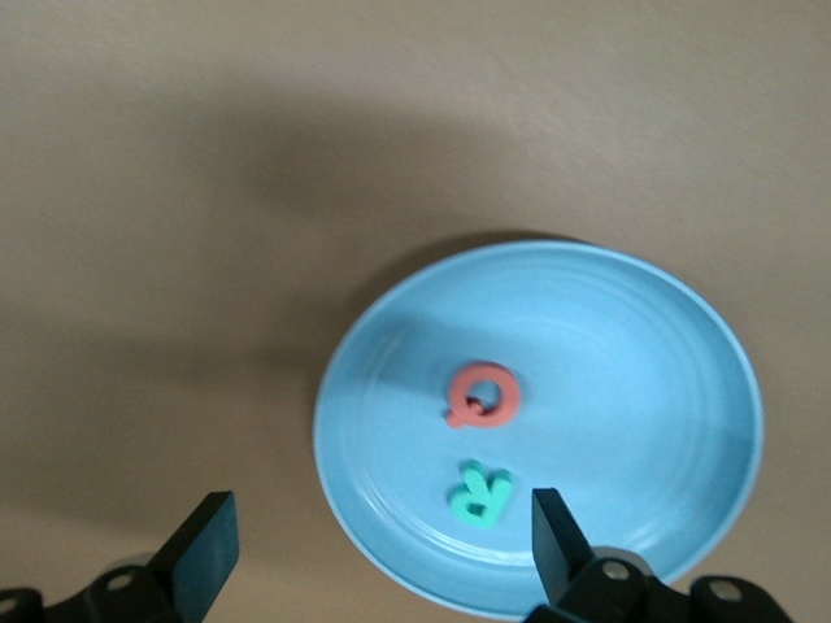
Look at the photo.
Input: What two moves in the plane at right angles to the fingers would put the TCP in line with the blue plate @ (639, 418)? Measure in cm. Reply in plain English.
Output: Jog 11.6 cm right and 0.2 cm up.
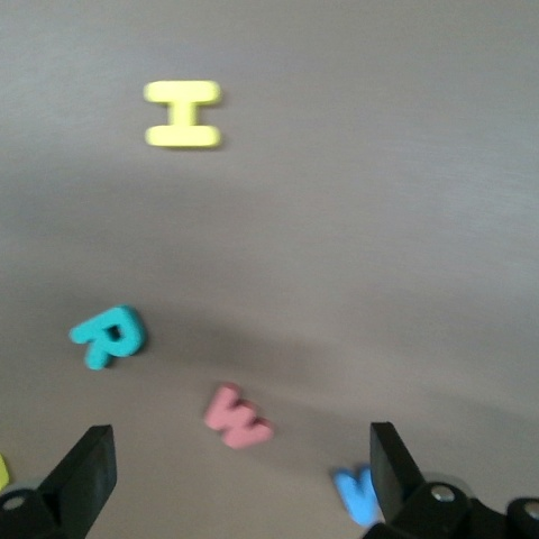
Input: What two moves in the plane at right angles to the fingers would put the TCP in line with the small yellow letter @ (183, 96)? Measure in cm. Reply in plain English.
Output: Jog 3.0 cm left and 13.7 cm up.
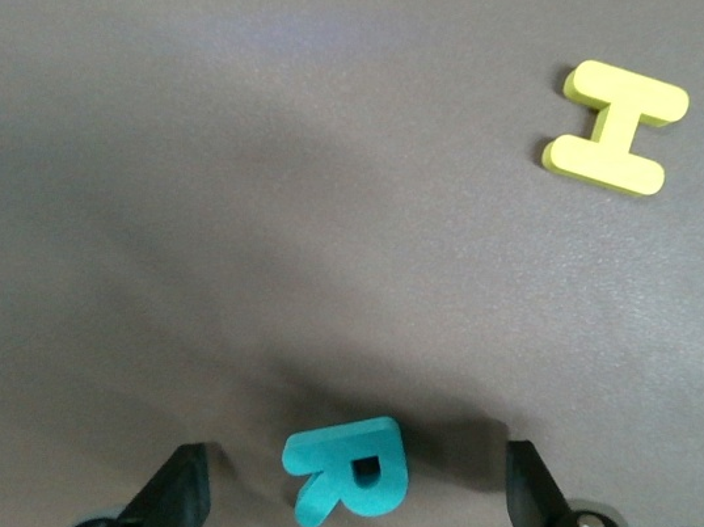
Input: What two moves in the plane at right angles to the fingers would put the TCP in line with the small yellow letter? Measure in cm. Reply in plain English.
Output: Jog 7.4 cm right and 10.7 cm up.
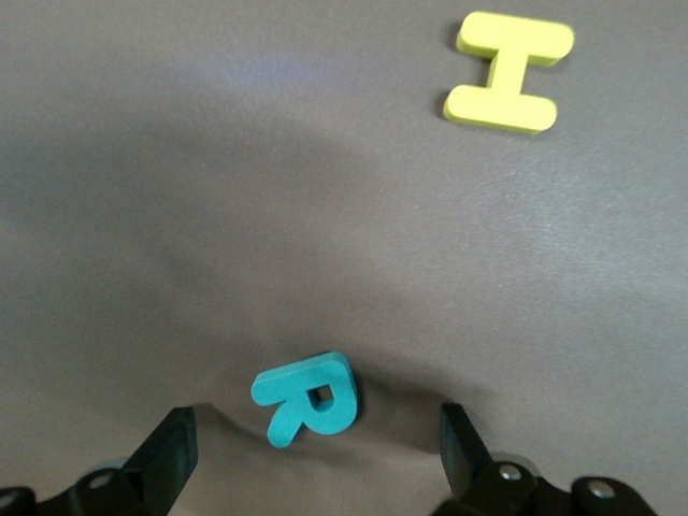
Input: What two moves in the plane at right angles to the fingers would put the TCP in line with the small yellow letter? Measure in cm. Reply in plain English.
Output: Jog 5.9 cm right and 12.7 cm up.
